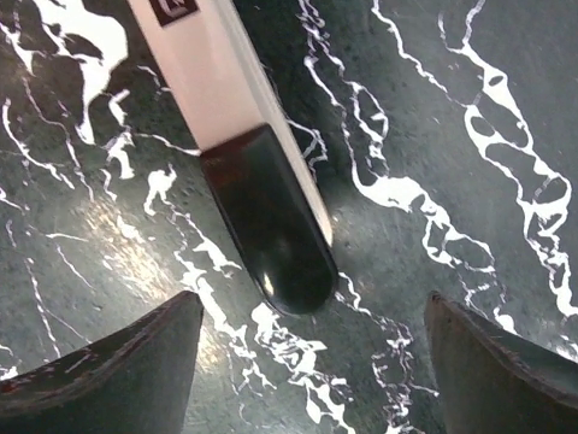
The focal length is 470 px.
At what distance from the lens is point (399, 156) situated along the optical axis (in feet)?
0.688

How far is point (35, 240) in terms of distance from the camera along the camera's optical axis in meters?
0.212

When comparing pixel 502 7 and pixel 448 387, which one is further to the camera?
pixel 502 7

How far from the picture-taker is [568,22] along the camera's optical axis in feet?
0.643

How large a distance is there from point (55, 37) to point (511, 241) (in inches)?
8.56

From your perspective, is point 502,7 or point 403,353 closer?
point 502,7

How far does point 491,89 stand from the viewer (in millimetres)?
203

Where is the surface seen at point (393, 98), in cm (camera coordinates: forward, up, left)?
(20.2, 5.0, -4.5)

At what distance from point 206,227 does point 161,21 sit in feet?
0.305

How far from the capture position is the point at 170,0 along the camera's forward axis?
146mm

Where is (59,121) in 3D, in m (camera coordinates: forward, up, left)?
(0.197, 0.038, 0.092)

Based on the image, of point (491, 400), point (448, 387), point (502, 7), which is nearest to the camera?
point (491, 400)

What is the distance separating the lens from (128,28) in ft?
0.617

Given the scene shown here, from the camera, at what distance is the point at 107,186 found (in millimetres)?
206

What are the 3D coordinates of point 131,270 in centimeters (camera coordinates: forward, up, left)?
(21.9, -2.5, 7.2)

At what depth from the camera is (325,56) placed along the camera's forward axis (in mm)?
195

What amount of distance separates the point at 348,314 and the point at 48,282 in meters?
0.141

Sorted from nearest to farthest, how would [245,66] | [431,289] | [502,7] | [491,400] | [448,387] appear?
[491,400]
[448,387]
[245,66]
[502,7]
[431,289]

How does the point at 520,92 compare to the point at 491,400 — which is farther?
the point at 520,92

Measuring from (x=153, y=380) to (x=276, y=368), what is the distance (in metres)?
0.143

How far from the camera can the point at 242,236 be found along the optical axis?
0.148m

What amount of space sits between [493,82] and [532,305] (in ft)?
0.389

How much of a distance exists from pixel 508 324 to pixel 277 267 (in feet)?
0.520
